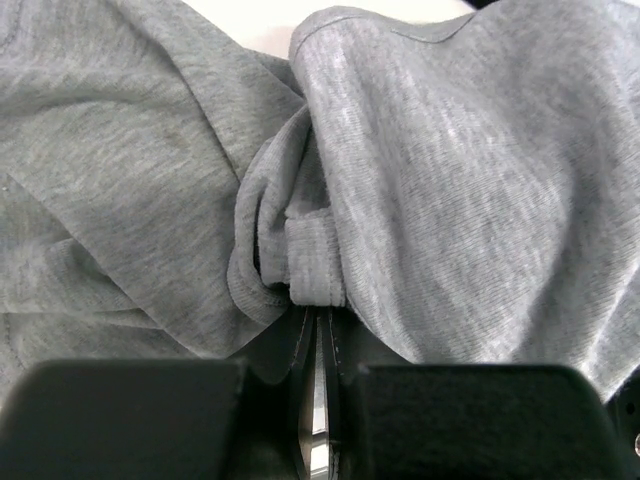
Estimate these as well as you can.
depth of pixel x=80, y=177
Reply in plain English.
About 13.6 cm from the camera.

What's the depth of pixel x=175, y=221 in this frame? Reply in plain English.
I'd say 14.2 cm.

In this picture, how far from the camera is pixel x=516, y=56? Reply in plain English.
13.2 cm, roughly.

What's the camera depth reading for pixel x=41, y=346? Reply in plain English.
About 13.4 cm.

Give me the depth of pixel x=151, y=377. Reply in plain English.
The camera is 3.3 cm from pixel x=151, y=377.

